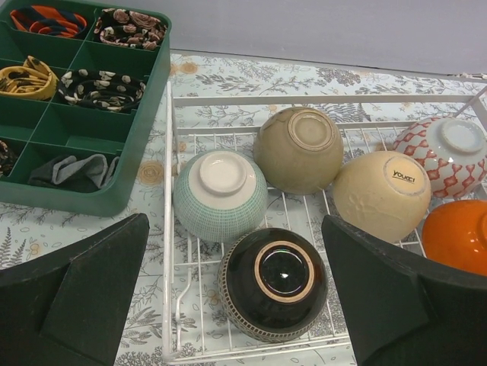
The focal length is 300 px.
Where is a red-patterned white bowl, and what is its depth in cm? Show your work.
Pixel: (449, 146)
Endpoints: (422, 120), (477, 184)
Span in the image = √((477 - 422)² + (184 - 120)²) = 84 px
True span ≈ 10.1 cm
Depth = focal length · true span / span in the image = 300 · 10.1 / 84 = 36.1 cm
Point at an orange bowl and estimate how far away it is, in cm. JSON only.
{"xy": [453, 236], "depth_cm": 32.1}
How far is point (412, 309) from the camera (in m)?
0.07
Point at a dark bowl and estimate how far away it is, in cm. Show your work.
Pixel: (272, 287)
Endpoints: (272, 228), (272, 341)
Span in the image = 341 - 228 = 113 px
True span ≈ 10.2 cm
Depth = focal length · true span / span in the image = 300 · 10.2 / 113 = 27.1 cm
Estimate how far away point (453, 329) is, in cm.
6.1
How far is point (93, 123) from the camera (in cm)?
38.9
